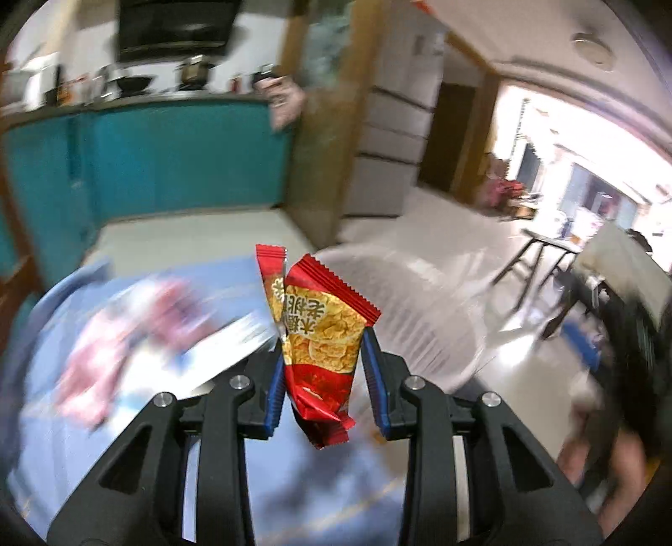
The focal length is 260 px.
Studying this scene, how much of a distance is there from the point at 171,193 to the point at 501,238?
3217mm

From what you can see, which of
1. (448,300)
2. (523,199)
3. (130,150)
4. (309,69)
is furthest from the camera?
(523,199)

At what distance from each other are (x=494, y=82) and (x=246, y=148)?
3.805 m

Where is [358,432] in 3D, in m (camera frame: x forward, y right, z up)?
(0.219, 0.033, -0.161)

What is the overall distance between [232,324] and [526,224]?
497.8cm

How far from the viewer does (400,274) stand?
43.8 cm

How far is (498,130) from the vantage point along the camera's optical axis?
9.532 feet

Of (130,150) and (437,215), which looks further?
(437,215)

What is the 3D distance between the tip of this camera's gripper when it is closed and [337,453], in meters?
0.146

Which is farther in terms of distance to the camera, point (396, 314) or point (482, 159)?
point (482, 159)

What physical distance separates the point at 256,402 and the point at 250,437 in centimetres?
1.2

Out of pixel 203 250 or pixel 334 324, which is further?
pixel 203 250

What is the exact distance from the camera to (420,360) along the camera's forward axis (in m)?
0.428

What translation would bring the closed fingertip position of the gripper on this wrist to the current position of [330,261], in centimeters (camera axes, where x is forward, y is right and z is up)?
(26.1, 0.8, 4.9)

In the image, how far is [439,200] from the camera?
3228mm

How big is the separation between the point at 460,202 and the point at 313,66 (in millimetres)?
3210

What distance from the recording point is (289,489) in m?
0.156

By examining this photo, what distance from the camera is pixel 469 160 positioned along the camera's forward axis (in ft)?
10.662

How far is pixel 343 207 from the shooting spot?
114.5 centimetres

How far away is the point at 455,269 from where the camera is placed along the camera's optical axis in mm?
1592

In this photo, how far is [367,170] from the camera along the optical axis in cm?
170.4

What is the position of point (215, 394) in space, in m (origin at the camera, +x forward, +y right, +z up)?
(0.070, -0.035, -0.039)

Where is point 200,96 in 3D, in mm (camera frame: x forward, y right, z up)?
(1071, -690, 969)

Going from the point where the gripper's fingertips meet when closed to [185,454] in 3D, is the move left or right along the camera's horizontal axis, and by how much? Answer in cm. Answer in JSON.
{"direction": "left", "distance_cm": 4.4}

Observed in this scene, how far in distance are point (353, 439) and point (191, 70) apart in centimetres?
183.7

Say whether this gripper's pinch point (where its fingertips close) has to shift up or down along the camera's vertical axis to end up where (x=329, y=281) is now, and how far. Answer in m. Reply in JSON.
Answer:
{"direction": "up", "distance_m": 0.030}

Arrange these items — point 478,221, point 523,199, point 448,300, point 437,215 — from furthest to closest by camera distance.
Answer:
point 523,199, point 478,221, point 437,215, point 448,300
